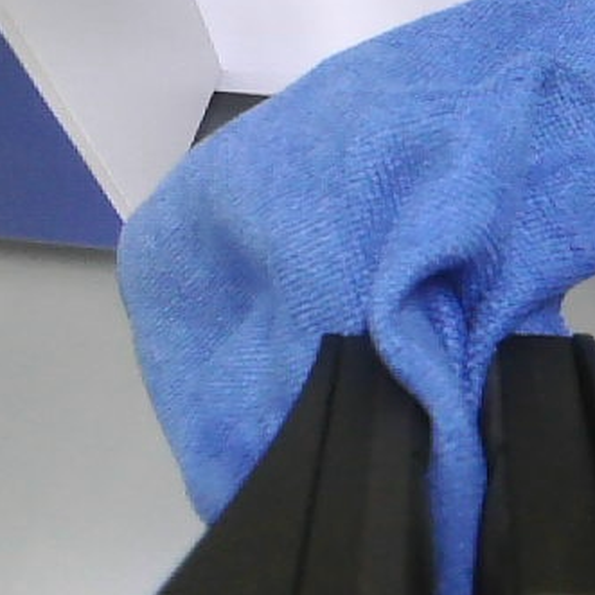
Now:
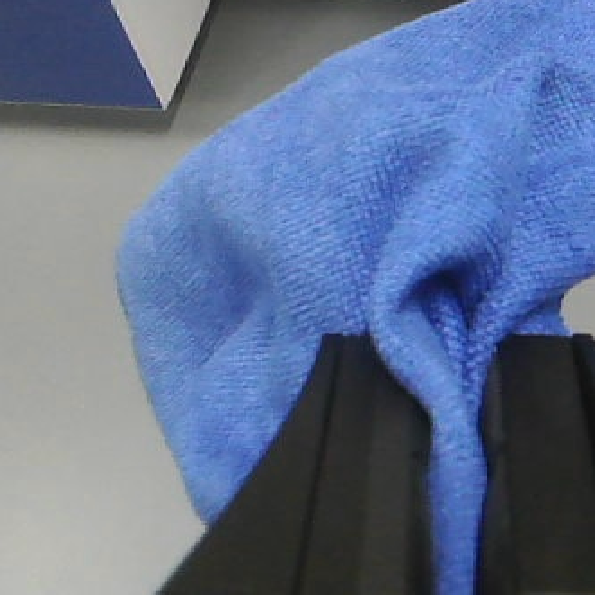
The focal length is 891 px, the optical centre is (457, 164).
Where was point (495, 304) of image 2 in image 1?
moved
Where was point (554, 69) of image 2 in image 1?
moved
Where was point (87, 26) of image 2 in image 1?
[52, 171]
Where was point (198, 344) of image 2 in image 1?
moved
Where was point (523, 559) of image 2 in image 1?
on the gripper
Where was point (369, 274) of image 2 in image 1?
moved
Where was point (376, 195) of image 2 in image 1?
moved
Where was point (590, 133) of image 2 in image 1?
moved
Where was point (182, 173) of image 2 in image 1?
moved
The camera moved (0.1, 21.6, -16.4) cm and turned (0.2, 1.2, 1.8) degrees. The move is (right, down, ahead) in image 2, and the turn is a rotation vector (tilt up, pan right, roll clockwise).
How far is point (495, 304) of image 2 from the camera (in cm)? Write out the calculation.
Match in image 1: it moved, so can't triangulate
Depth ~ 11.4 cm
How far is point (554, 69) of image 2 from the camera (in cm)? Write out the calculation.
Match in image 1: it moved, so can't triangulate
Depth ~ 14.0 cm
